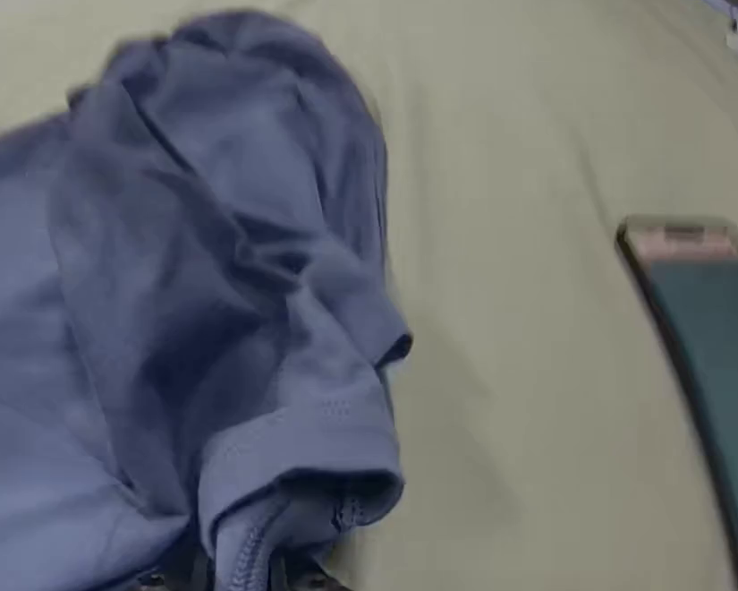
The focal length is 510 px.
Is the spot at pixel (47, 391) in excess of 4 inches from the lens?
Yes.

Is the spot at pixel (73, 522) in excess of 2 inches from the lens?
Yes.

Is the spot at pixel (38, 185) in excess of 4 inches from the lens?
Yes.

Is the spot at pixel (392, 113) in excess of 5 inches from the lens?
Yes.

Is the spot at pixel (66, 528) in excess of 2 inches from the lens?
Yes.

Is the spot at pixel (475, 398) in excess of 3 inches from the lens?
Yes.

